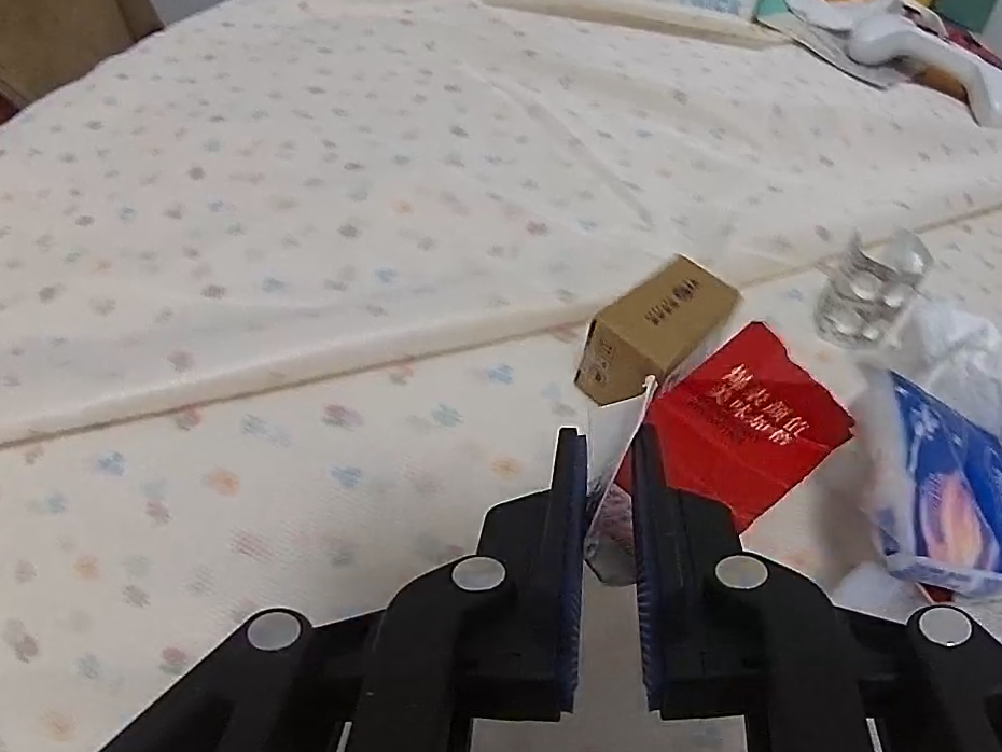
Check which of the red paper packet and the cardboard box near column 658, row 321 is farther from the camera.
Answer: the cardboard box
What is the distance between the camera and the white controller? Measure in centimeters.
Answer: 48.9 cm
Distance of the cardboard box near column 658, row 321 relative to the red paper packet near column 742, row 428? Measure in centimeters.
Answer: 4.2 cm
